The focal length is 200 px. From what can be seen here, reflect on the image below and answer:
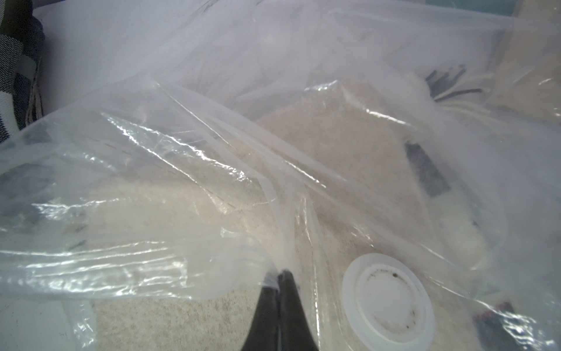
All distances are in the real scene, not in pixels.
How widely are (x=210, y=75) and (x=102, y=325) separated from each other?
0.275 m

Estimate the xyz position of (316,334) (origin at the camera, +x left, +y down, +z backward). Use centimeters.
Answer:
(-3.2, 11.9, -15.7)

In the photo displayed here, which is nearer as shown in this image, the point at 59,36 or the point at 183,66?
the point at 183,66

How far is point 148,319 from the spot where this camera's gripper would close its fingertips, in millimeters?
154

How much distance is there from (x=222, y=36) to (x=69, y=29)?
0.292m

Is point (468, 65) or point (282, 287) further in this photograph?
point (468, 65)

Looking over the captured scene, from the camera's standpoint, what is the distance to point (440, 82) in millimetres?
205

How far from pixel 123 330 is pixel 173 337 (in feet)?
0.156

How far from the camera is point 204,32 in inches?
10.97

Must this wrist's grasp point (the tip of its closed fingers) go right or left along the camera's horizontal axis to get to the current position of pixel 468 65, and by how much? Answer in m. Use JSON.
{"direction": "right", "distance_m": 0.199}

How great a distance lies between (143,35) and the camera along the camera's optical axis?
0.989ft

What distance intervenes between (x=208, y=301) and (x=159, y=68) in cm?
29.5

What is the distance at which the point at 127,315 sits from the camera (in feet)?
0.572

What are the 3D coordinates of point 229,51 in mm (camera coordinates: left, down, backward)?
(64, -155, -265)

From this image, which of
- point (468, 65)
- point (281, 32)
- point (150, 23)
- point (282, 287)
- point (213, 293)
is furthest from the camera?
point (150, 23)

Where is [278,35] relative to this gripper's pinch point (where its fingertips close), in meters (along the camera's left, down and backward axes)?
(-0.002, -0.218, -0.158)

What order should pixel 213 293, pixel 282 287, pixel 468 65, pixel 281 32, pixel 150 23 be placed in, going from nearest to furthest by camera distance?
pixel 282 287 → pixel 213 293 → pixel 468 65 → pixel 281 32 → pixel 150 23

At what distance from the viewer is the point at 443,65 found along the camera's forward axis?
20.9 centimetres

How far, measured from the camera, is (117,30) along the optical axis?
31.4 centimetres

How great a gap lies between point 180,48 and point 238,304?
31.5 cm

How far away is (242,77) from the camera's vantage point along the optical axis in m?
0.254

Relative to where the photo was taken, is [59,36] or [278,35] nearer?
[278,35]

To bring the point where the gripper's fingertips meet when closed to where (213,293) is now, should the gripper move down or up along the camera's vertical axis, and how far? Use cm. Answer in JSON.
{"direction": "down", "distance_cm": 4.5}

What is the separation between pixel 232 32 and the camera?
0.882 feet

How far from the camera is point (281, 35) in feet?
0.830

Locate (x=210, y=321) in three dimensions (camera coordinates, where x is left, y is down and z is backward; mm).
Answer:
(57, 117, -168)

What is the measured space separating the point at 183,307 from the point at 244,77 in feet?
0.794
